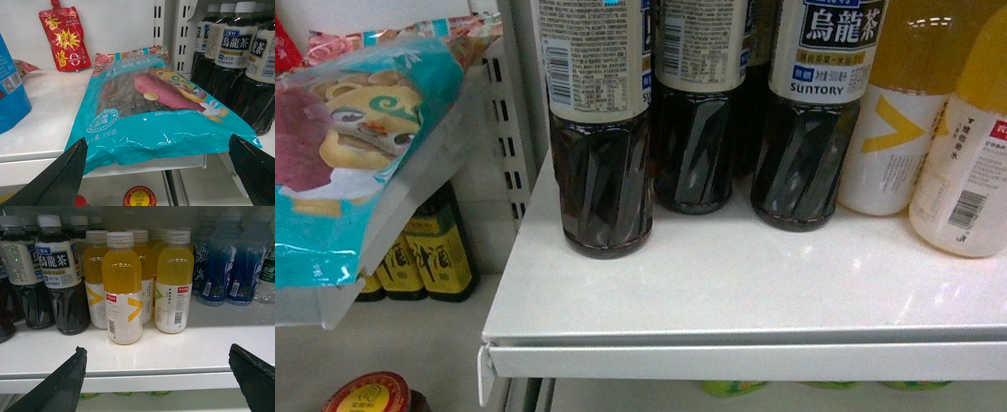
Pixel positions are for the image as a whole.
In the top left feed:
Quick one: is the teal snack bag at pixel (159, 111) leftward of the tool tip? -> no
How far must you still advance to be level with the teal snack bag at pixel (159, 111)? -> Close to 99 millimeters.
